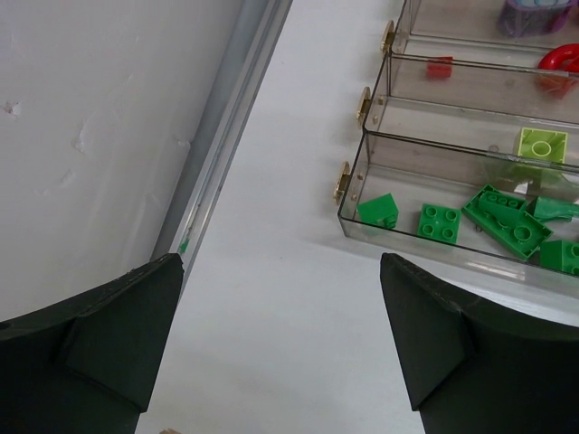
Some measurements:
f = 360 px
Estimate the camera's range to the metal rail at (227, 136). 421 mm.
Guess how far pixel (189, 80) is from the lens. 442 mm.
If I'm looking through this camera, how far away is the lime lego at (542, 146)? 276 mm.
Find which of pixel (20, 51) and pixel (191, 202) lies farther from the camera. Pixel (191, 202).
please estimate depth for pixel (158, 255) 432 mm.
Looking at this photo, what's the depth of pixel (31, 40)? 251 mm.
